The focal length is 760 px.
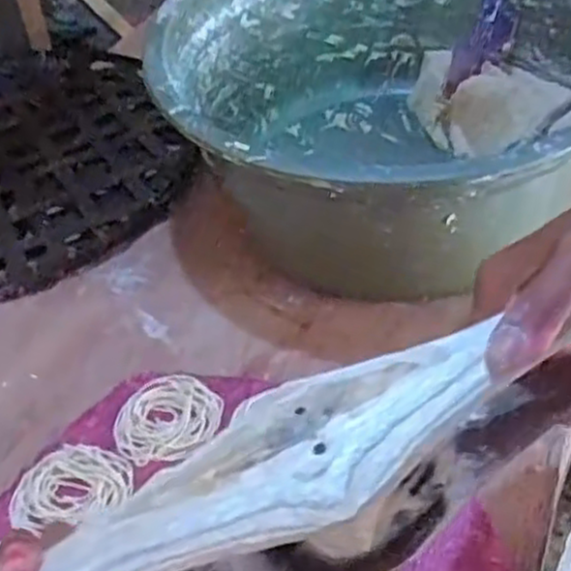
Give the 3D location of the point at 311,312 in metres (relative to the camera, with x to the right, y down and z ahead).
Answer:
(0.023, 0.022, 0.639)

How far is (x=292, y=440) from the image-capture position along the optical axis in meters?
0.291

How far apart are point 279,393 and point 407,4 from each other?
60.4cm

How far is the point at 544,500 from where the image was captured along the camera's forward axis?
47.8cm

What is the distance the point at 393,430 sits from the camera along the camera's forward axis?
28.8 cm

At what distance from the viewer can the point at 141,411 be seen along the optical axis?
1.872 feet

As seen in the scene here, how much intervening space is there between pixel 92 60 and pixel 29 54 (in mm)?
99

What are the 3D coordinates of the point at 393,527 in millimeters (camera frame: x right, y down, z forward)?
(47, 105, 326)

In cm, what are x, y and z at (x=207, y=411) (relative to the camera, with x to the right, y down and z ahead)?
(-5.6, 9.3, 56.6)

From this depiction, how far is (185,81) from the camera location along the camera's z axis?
68.0 cm

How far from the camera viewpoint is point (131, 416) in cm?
56.7

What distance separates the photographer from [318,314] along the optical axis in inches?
25.03

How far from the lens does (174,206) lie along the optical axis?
73.9cm

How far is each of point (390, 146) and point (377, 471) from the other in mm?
545

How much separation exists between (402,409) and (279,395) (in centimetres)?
5.2

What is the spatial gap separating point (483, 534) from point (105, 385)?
308 millimetres

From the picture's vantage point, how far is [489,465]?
34.2cm

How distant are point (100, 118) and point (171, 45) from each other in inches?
8.83
